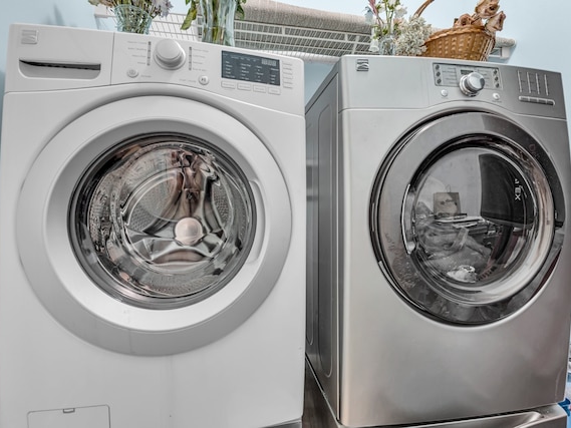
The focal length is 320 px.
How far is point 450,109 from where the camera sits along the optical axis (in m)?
0.80

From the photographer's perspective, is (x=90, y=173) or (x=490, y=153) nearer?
(x=90, y=173)

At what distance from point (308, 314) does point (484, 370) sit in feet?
1.67

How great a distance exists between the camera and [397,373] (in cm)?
77

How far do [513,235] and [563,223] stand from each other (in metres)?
0.12

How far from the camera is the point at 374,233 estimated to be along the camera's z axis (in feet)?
2.46

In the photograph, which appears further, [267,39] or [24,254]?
[267,39]

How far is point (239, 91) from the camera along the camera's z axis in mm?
692

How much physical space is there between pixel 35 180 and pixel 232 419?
2.06ft

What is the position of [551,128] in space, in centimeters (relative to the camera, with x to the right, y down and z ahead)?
(70, -23, 85)

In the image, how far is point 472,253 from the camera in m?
0.85

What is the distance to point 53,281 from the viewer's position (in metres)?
0.60

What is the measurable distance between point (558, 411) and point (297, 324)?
30.8 inches

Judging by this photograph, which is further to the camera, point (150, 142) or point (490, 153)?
point (490, 153)

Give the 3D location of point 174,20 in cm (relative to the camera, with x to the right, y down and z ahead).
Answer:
(-48, -83, 136)

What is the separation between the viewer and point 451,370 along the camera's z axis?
794 mm

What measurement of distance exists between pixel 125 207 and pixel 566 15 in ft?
5.81

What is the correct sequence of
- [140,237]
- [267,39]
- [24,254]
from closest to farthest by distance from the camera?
1. [24,254]
2. [140,237]
3. [267,39]

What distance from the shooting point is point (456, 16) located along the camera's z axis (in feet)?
5.57

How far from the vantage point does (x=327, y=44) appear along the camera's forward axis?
146cm

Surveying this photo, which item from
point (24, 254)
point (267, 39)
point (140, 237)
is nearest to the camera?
point (24, 254)

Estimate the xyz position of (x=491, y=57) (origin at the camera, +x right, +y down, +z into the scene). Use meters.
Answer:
(1.05, -0.80, 1.64)

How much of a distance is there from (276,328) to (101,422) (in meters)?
0.40
